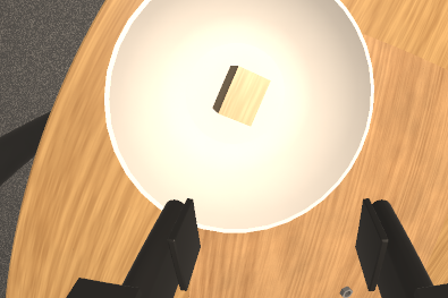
how to center the jaws on the nut? left or right, up or down, how much
A. 8.4 centimeters right, 22.0 centimeters down
B. 8.4 centimeters left, 22.0 centimeters down
C. 8.4 centimeters right, 22.0 centimeters up
D. 8.4 centimeters left, 22.0 centimeters up
Answer:
A.
Robot self-check: advance 18 centimeters in gripper direction; still short of the block?
A. No
B. Yes
Answer:
A.
Looking through the gripper camera, what's the vertical distance between the gripper's aim line and the bowl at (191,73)?
A. 3.7 centimeters up
B. 3.7 centimeters down
Answer:
A.
If the gripper moves 10 centimeters in the direction it points, is it still short of the nut, or not?
A. No
B. Yes
Answer:
B.
Shift needed to aim at the block, excluding any forward motion?
A. 2.5 centimeters left, 2.3 centimeters up
B. 2.5 centimeters right, 2.3 centimeters down
C. 2.5 centimeters right, 2.3 centimeters up
D. 2.5 centimeters left, 2.3 centimeters down
Answer:
A.
How much reach is still needed along the approach axis to get level with the surface at (226,201)?
A. 4.8 centimeters
B. 9.9 centimeters
C. 2.3 centimeters
Answer:
B.
